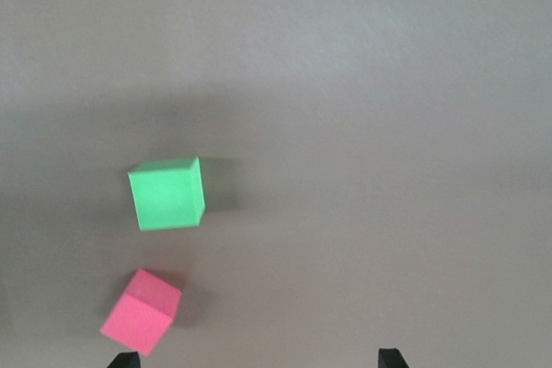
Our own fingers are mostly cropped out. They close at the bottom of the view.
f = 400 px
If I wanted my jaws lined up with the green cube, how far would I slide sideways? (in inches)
left 4.2
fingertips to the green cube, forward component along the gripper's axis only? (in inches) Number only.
9.8
